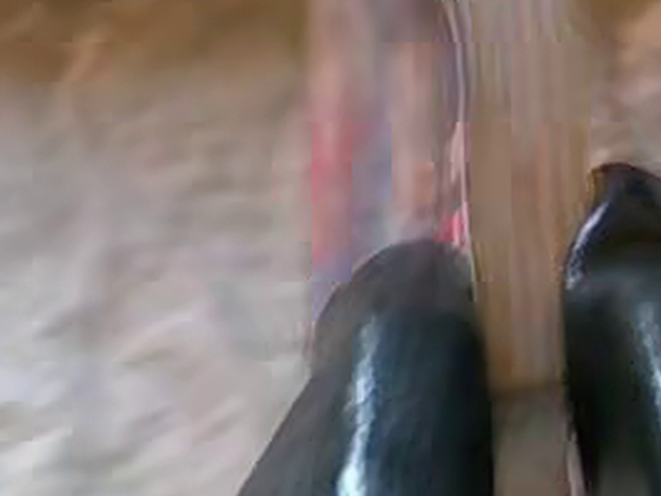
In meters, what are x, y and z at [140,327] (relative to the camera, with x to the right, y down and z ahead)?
(-0.082, 0.035, 0.464)

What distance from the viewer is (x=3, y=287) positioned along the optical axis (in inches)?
19.70

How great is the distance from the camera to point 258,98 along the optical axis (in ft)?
1.746

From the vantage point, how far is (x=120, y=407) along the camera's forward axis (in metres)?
0.442

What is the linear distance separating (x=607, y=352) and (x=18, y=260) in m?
0.468

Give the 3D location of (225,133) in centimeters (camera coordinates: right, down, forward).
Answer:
(-5.2, -5.8, 52.3)

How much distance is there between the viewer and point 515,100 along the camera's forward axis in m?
0.085

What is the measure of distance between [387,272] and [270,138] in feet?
1.439

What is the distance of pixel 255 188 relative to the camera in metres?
0.496

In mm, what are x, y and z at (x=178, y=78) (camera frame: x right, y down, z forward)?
(-80, -91, 556)

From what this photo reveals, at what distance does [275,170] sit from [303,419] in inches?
17.07

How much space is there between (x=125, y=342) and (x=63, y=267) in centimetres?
6.0

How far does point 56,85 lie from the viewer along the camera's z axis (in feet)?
1.892

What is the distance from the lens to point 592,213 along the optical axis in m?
0.081

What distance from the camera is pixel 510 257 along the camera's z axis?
0.270 feet

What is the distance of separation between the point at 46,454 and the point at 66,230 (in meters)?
0.120

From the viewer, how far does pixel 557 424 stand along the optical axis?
81 millimetres
